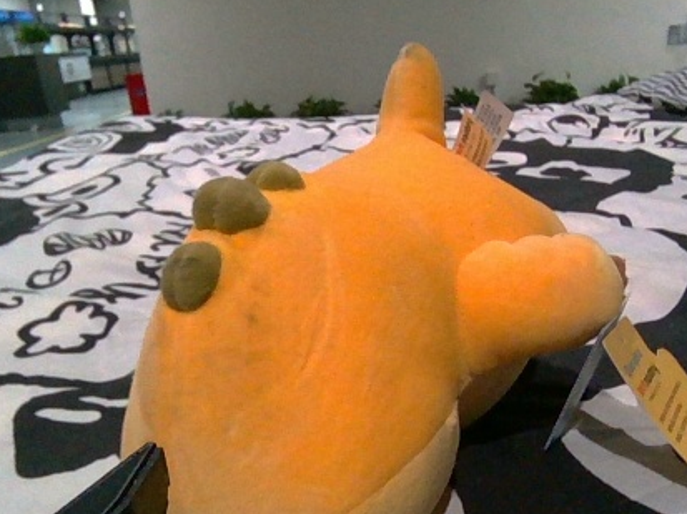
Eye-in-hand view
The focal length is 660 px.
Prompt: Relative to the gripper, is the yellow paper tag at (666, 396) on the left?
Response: no

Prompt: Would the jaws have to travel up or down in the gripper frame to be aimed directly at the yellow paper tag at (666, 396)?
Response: Down.

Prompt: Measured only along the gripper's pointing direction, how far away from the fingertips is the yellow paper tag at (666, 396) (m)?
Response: About 0.127 metres.

